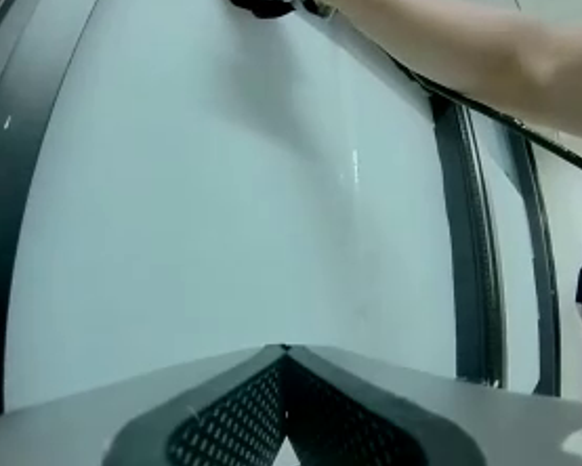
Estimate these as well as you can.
**Question:** Who's closer to the camera, pixel (70, 307) or pixel (190, 265)?
a: pixel (190, 265)
b: pixel (70, 307)
**Answer:** b

**Question:** If you stretched a string from pixel (122, 334) straight to pixel (43, 297), how long would it be?
a: 4.1 cm
b: 7.1 cm
**Answer:** b

**Question:** For my depth test, please say which of pixel (522, 326) and pixel (122, 334) is the farther object.
a: pixel (122, 334)
b: pixel (522, 326)
**Answer:** b

